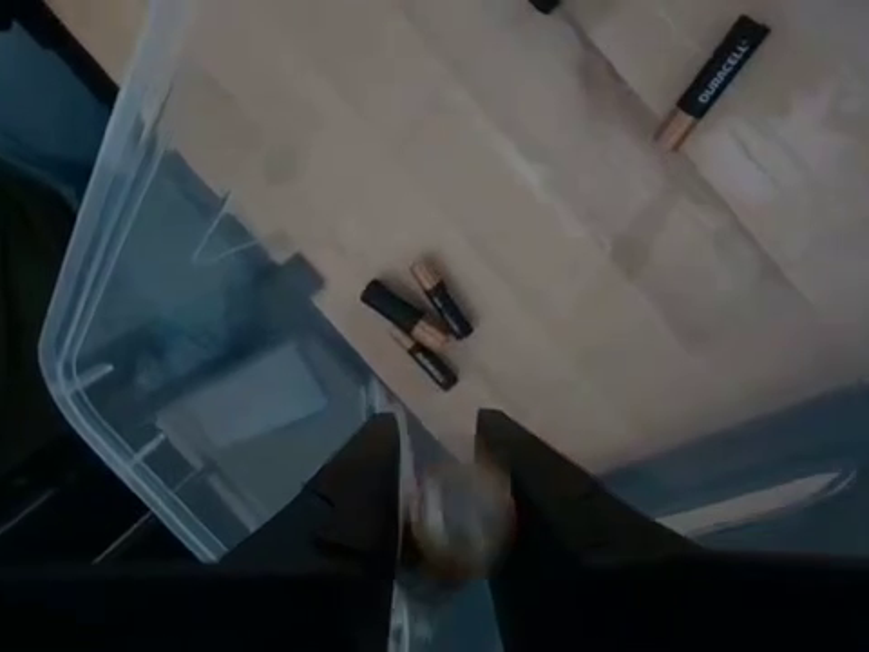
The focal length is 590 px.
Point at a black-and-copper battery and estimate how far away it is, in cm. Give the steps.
Position in the image: (424, 270)
Edge pixels: (418, 261), (465, 336)
Apparent size = √((465 − 418)² + (336 − 261)²) = 89 px
Actual size ≈ 4.2 cm
Distance from the camera = focal length × actual size ÷ apparent size = 590 × 4.2 ÷ 89 = 27.8 cm
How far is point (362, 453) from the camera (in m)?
0.08
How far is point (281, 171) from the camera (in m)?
0.30
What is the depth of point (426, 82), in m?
0.24
